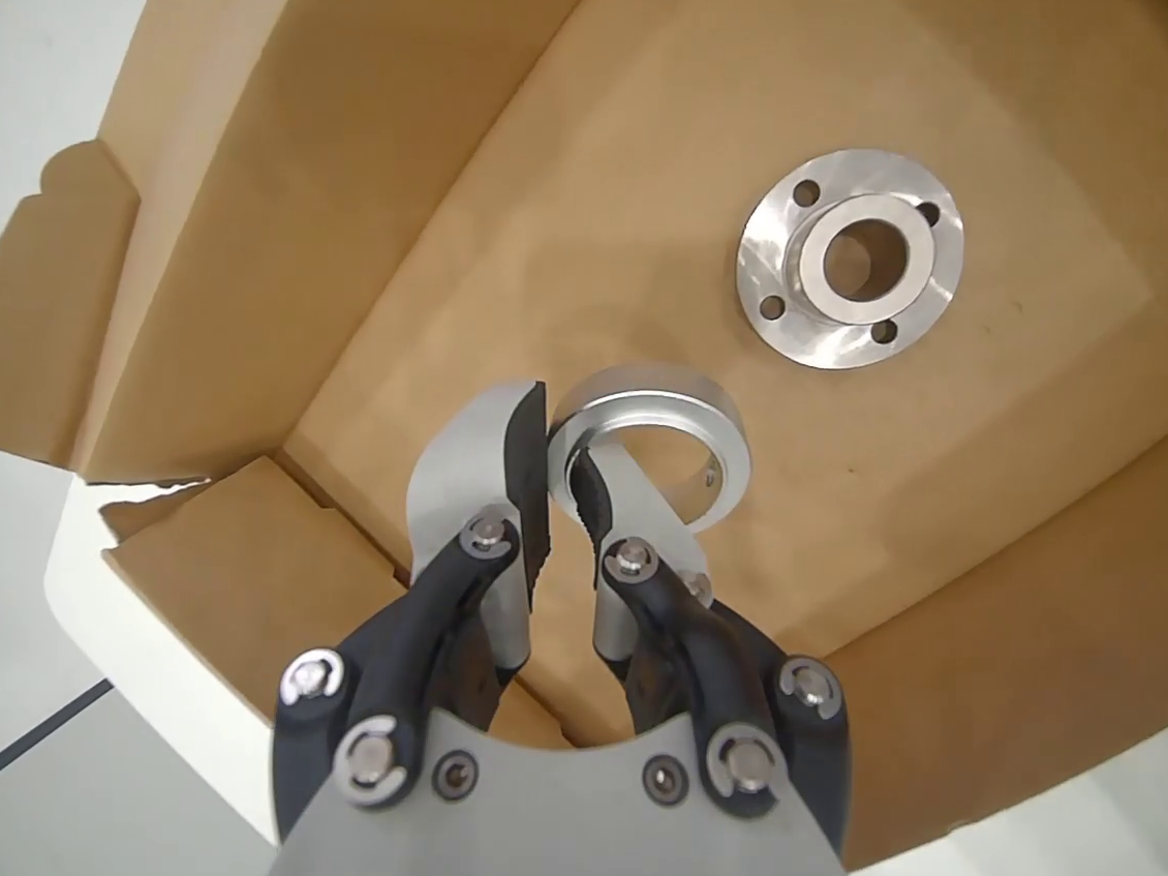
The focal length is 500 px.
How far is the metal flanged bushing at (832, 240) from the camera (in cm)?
13.2
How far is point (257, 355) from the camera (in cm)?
16.3
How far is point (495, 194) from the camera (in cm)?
15.5
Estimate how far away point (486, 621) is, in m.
0.085
